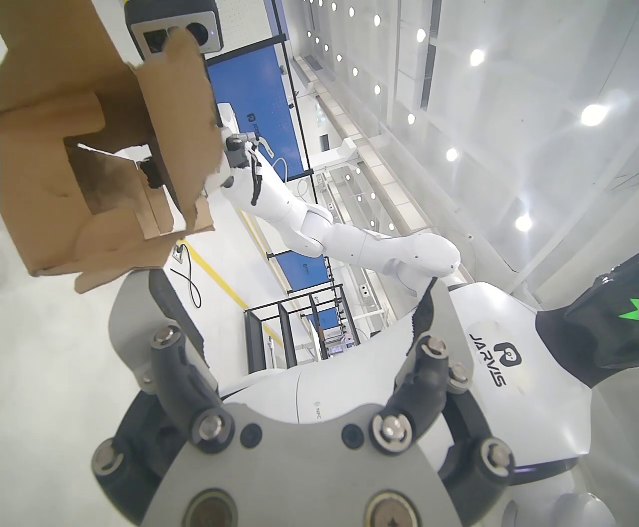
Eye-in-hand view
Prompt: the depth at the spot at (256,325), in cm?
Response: 265.1 centimetres

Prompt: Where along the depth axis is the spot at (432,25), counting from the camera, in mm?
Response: 3723 millimetres

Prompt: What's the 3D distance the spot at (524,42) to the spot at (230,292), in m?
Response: 4.762 metres

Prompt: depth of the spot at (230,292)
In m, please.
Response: 2.351 metres

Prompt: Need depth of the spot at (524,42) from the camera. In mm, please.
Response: 2671 millimetres

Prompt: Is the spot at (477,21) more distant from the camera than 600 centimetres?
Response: no

